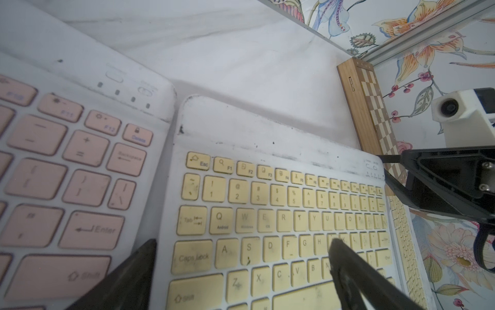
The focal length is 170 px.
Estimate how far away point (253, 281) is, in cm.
10.4
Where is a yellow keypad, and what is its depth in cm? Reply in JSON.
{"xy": [222, 164], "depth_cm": 10.9}
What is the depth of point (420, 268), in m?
0.390
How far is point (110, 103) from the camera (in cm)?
9.3
